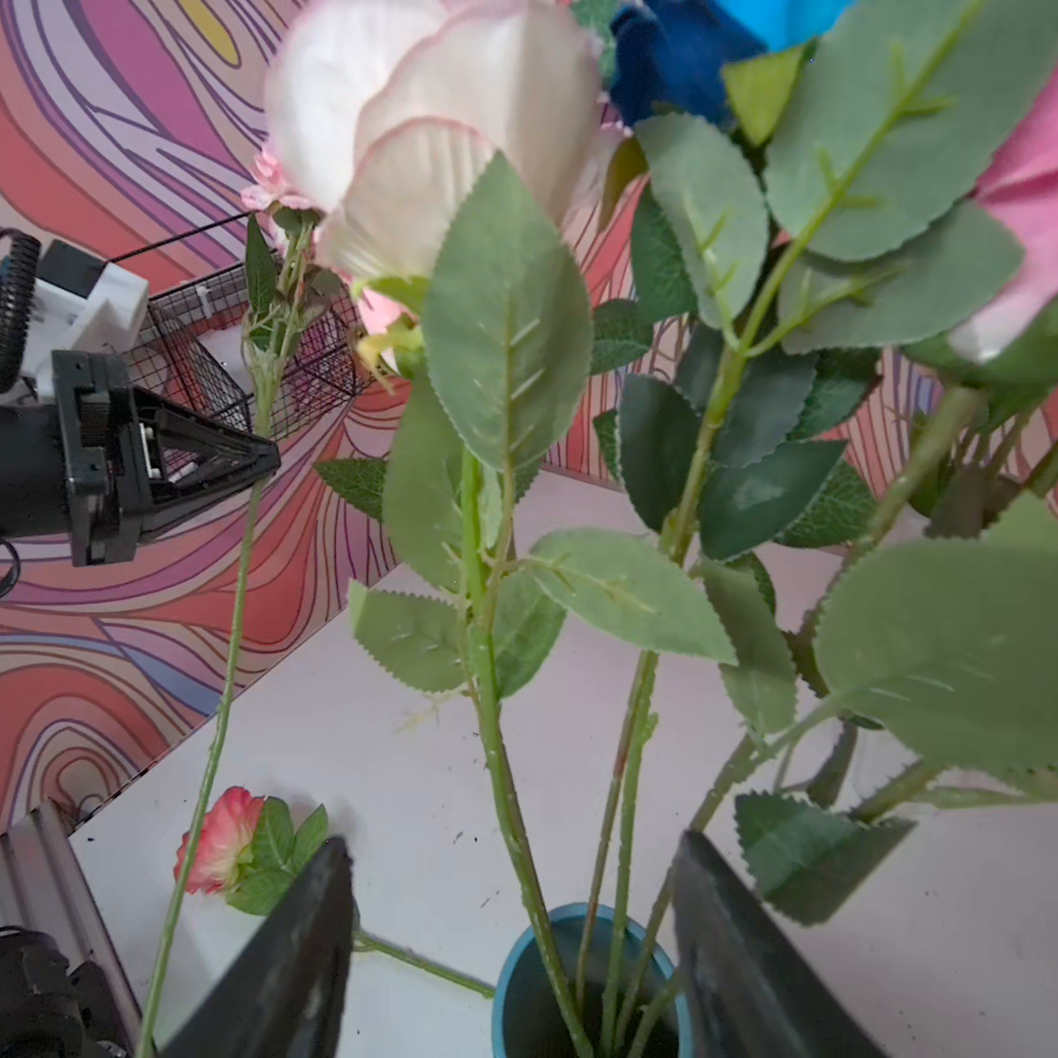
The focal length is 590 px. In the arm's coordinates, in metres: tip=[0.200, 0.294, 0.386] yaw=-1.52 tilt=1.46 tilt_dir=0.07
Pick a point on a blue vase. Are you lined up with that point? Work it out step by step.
Blue vase: pixel (528, 1026)
Spot straight below the gripper: below the picture
Offset right in the picture ~ -0.026 m
Offset up in the picture ~ 0.041 m
Picture right, in the arm's axes = (cos(yaw), sin(yaw)) = (cos(-1.52), sin(-1.52)) = (0.051, -0.999)
Picture up, in the arm's axes = (-sin(yaw), cos(yaw)) = (0.999, 0.051)
Move = offset right * picture right + offset up * picture up = -0.026 * (0.051, -0.999) + 0.041 * (0.999, 0.051) = (0.040, 0.028) m
New position = tip + move = (0.200, 0.294) + (0.040, 0.028) = (0.240, 0.322) m
Length of the move = sqrt(0.040**2 + 0.028**2) = 0.049 m
Lined up (within 0.02 m)? 0.049 >= 0.02, so no
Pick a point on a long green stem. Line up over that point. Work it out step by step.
Long green stem: pixel (475, 986)
Spot straight below the gripper: below the picture
Offset right in the picture ~ -0.092 m
Offset up in the picture ~ 0.131 m
Picture right, in the arm's axes = (cos(yaw), sin(yaw)) = (cos(-1.52), sin(-1.52)) = (0.051, -0.999)
Picture up, in the arm's axes = (-sin(yaw), cos(yaw)) = (0.999, 0.051)
Move = offset right * picture right + offset up * picture up = -0.092 * (0.051, -0.999) + 0.131 * (0.999, 0.051) = (0.126, 0.099) m
New position = tip + move = (0.200, 0.294) + (0.126, 0.099) = (0.326, 0.393) m
Length of the move = sqrt(0.126**2 + 0.099**2) = 0.160 m
Already lined up (within 0.02 m)? 0.160 >= 0.02, so no
